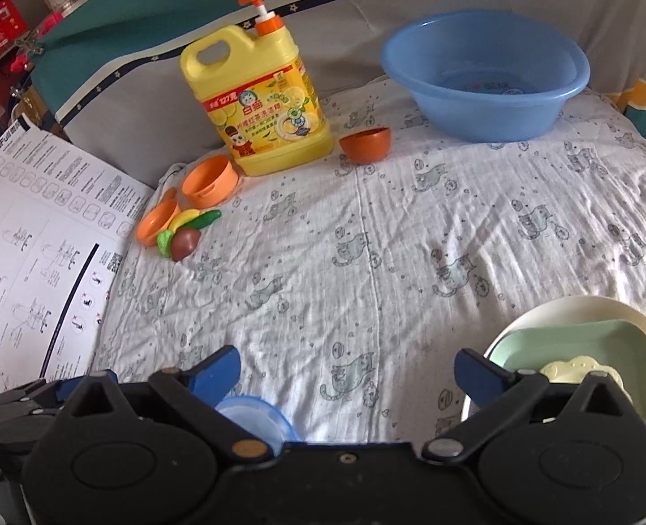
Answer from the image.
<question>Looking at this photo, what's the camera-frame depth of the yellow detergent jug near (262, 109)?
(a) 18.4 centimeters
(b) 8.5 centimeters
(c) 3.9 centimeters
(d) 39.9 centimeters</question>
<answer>(d)</answer>
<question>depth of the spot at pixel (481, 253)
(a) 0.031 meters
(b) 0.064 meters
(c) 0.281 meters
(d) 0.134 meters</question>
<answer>(c)</answer>
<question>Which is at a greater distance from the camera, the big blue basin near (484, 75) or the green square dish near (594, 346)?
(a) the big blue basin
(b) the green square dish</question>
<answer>(a)</answer>
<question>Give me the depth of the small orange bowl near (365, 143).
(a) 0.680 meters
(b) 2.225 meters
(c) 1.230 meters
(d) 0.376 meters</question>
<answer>(d)</answer>
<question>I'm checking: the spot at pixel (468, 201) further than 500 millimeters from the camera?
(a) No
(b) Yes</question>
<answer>(a)</answer>
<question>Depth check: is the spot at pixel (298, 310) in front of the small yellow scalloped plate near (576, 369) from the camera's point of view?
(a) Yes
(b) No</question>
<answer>(b)</answer>
